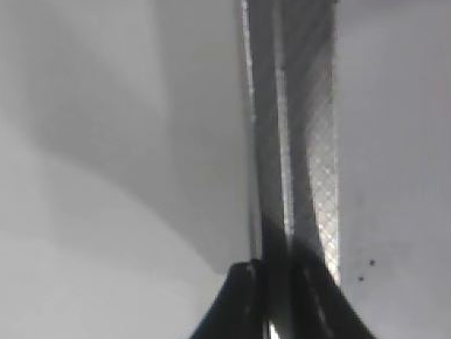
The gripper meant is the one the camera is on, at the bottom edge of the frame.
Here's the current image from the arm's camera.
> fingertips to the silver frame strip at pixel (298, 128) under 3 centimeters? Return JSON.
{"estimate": false}
